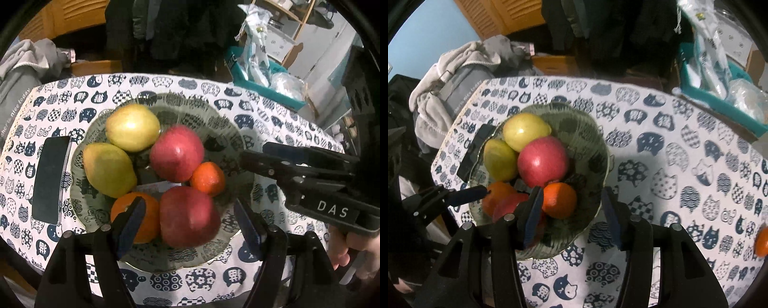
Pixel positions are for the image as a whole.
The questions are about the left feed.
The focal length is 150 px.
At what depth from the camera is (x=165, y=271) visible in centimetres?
11.4

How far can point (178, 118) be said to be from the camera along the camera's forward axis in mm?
256

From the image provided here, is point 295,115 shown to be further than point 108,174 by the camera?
Yes

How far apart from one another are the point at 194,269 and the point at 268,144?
0.187 meters

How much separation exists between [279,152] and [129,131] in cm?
18.0

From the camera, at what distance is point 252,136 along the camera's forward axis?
24.1cm

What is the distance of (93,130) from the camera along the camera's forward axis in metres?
0.178

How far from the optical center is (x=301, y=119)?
0.328 m

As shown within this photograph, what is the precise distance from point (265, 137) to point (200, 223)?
216 millimetres

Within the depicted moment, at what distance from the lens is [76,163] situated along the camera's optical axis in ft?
0.515

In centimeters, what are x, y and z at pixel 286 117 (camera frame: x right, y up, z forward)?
(26.0, 11.4, 31.5)

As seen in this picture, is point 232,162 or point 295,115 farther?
point 295,115

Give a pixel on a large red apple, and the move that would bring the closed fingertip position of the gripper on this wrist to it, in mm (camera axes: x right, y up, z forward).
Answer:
(189, 216), offset (0, -17, -5)

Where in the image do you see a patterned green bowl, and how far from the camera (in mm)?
(220, 123), 218 mm

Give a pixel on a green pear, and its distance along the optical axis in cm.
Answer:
[108,173], 14.8 cm

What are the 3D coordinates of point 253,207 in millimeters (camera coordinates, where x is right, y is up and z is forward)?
(93, -69, 189)

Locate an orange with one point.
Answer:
[147, 213]

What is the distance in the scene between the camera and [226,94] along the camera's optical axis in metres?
0.285

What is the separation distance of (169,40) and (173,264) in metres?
0.526

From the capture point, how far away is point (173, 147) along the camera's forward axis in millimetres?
162

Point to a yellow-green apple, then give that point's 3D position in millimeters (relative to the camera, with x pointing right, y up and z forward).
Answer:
[133, 127], at (-69, 41, 170)

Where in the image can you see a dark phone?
(50, 180)

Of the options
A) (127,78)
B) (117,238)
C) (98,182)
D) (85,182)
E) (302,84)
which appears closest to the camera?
(117,238)
